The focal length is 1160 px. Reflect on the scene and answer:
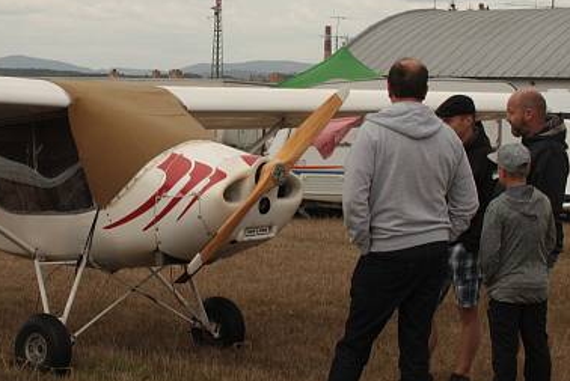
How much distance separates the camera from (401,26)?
189 ft

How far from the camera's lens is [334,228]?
16878mm

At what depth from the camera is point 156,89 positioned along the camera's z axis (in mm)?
7866

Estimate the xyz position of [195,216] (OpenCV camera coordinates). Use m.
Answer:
(-0.52, 0.15, 6.70)

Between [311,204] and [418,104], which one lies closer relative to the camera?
[418,104]

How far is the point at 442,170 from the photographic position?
556cm

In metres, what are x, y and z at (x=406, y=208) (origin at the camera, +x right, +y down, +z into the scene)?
(0.55, 0.08, 5.43)

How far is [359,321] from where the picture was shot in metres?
5.52

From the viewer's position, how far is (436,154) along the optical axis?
553 centimetres

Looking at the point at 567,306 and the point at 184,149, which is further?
the point at 567,306

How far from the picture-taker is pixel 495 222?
6.30 meters

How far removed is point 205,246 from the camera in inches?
266

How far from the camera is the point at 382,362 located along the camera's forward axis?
789 centimetres

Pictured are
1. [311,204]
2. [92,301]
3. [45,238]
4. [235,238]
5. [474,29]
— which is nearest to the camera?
[235,238]

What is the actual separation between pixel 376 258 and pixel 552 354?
3.39 metres

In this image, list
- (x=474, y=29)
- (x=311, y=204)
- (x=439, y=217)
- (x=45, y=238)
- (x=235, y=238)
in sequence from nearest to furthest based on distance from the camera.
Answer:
(x=439, y=217), (x=235, y=238), (x=45, y=238), (x=311, y=204), (x=474, y=29)

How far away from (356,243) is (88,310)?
465cm

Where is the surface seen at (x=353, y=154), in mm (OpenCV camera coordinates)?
(314, -168, 5402)

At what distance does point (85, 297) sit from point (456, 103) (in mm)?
4472

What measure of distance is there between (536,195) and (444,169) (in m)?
0.95

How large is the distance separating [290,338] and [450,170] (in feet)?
11.1

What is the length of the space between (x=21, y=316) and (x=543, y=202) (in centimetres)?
467

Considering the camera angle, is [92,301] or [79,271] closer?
[79,271]
